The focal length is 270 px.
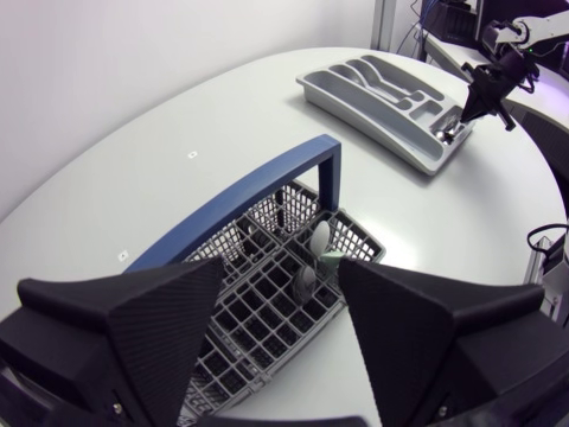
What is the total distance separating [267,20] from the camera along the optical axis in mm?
690

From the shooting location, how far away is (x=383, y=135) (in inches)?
17.62

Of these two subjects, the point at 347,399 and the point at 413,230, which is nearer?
the point at 347,399

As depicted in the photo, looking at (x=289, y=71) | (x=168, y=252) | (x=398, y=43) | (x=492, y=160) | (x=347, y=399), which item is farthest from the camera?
(x=398, y=43)

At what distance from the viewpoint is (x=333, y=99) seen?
0.493 metres

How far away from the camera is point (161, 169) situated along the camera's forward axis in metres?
0.478

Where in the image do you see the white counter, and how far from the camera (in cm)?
(149, 131), 55.4 cm

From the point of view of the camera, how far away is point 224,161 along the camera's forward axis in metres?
0.479

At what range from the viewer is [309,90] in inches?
21.35

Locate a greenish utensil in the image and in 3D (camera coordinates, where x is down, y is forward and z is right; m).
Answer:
(317, 241), at (0.023, 0.221, 0.027)

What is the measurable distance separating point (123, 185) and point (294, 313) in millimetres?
430

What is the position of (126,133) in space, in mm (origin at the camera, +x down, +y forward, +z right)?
(-191, 559, -391)

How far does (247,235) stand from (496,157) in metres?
0.584

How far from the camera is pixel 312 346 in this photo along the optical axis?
0.963 ft

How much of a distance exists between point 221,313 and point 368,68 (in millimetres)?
667

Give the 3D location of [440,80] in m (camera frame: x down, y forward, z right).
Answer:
(-0.411, 0.670, 0.498)

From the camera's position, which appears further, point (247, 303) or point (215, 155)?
point (215, 155)

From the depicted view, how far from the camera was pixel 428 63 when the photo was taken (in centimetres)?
117.4

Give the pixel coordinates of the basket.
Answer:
(363,247)

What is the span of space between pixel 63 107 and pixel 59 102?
0.017 meters
